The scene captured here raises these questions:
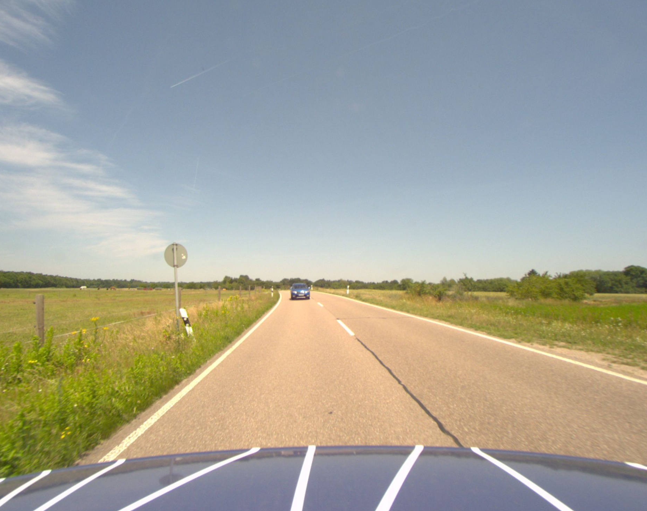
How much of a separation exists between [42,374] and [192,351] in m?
2.62

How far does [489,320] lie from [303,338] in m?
6.17

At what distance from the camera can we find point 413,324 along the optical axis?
11.6 m

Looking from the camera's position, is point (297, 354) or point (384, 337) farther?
point (384, 337)

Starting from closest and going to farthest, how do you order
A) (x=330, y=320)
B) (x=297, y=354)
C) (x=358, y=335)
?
(x=297, y=354) → (x=358, y=335) → (x=330, y=320)

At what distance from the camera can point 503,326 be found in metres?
9.73

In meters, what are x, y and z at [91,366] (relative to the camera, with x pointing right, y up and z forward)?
(-3.88, -1.84, 4.99)

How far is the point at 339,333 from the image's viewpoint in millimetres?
10252

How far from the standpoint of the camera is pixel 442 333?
31.2ft

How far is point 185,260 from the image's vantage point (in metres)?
7.58

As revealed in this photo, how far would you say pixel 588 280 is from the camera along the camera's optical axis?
41725mm

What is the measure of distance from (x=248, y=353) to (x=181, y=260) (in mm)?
2787

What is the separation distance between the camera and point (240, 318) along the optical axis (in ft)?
43.9

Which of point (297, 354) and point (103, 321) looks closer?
point (297, 354)

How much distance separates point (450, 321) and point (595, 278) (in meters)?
42.2

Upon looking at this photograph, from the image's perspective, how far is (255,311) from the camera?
1647cm

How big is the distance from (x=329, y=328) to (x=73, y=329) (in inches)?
379

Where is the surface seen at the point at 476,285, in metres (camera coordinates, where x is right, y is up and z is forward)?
(15.52, -3.19, 32.77)

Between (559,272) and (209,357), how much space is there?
51528 millimetres

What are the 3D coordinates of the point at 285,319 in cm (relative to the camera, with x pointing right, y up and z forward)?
(-186, -305, 1484)

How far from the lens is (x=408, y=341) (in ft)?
27.8

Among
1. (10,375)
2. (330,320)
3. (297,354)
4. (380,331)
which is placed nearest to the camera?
(10,375)

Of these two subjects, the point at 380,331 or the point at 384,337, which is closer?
the point at 384,337
